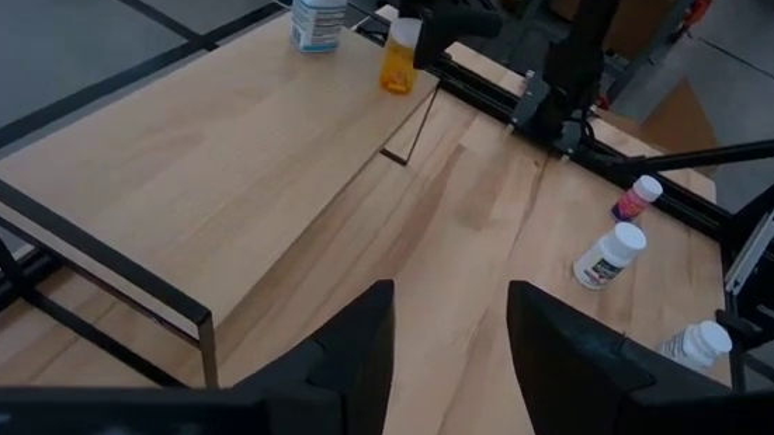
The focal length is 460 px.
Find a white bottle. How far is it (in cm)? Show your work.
Pixel: (318, 4)
Edges: (291, 11), (344, 11)
Size in the image = 344 - 291 = 53 px
Real size ≈ 5.6 cm
Depth = focal length * real size / size in the image = 460 * 5.6 / 53 = 48.6 cm
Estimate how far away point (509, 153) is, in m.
0.756
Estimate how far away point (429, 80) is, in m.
0.542
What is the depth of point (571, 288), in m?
0.611
